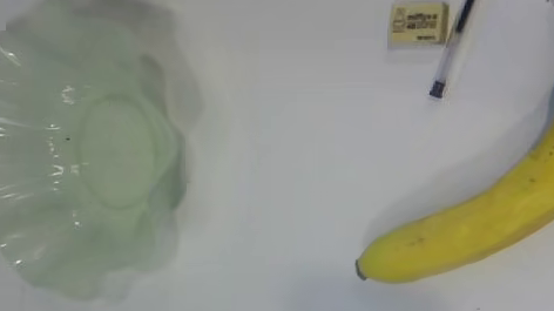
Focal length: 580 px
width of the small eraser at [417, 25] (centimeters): 3.4
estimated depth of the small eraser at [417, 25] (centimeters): 32.9
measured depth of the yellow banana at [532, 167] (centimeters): 28.2
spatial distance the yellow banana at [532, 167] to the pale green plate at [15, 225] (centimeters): 40.6
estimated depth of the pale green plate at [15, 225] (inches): 18.6
